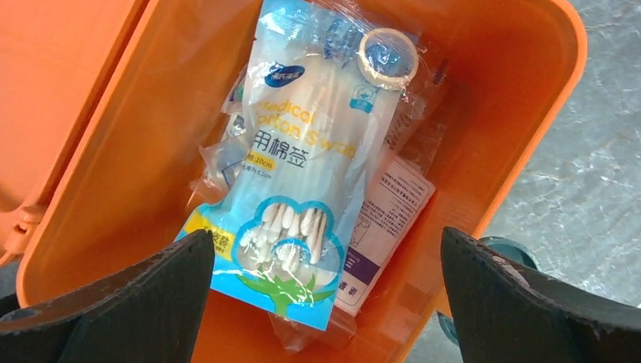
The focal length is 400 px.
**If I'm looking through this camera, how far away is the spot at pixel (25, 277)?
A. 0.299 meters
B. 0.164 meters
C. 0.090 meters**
B. 0.164 meters

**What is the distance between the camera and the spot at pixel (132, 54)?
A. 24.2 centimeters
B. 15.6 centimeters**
B. 15.6 centimeters

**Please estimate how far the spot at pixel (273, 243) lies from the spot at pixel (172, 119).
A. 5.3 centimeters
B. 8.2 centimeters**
B. 8.2 centimeters

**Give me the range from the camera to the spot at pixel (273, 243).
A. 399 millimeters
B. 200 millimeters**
B. 200 millimeters

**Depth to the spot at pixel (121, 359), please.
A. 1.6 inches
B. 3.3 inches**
B. 3.3 inches

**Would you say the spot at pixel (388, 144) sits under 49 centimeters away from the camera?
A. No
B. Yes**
B. Yes

